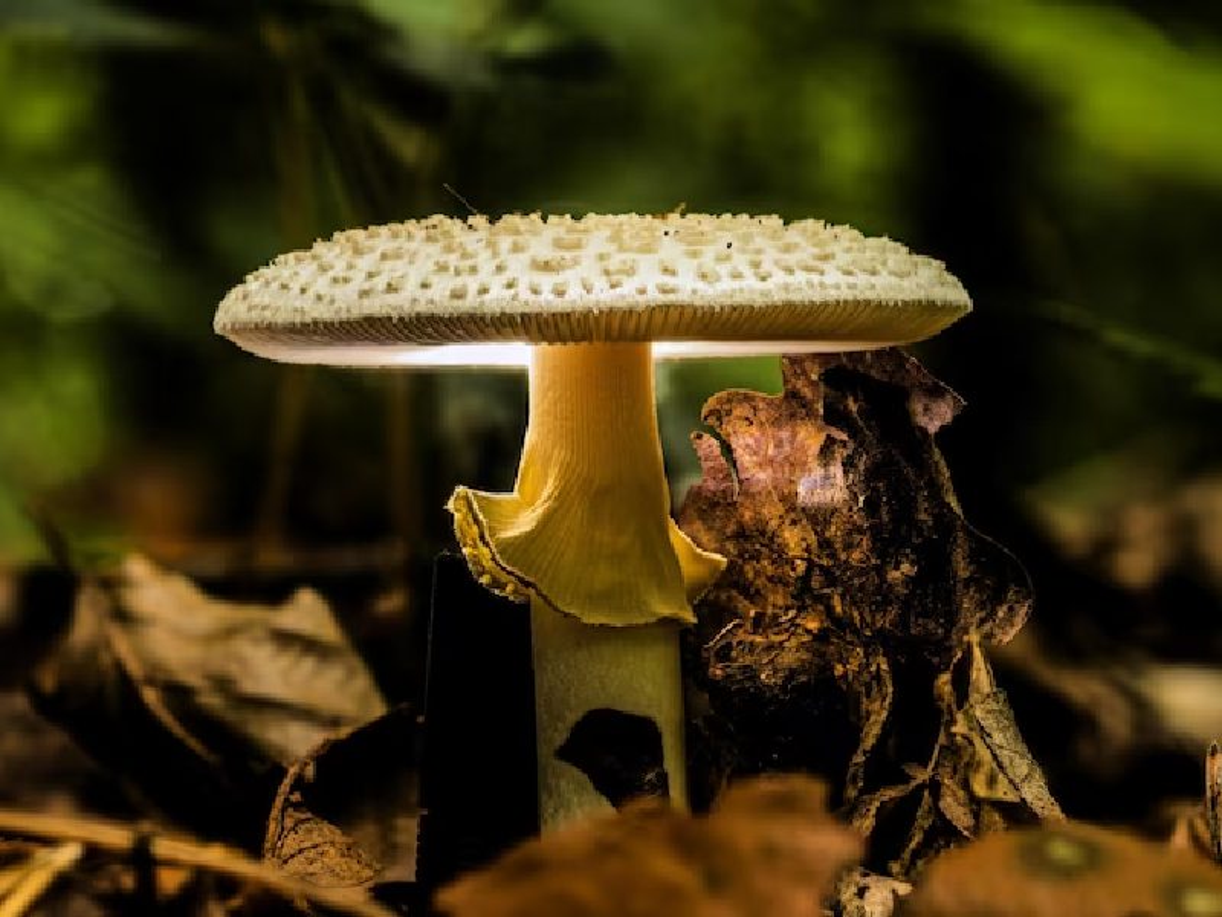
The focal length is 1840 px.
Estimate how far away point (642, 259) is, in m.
0.18
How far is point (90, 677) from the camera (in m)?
0.26
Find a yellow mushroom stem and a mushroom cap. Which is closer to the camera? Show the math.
Yellow mushroom stem: pixel (591, 558), depth ~ 21.7 cm
Mushroom cap: pixel (588, 288), depth ~ 17.9 cm
Comparison: 17.9 < 21.7
Closer to the camera: mushroom cap
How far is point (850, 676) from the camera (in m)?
0.22
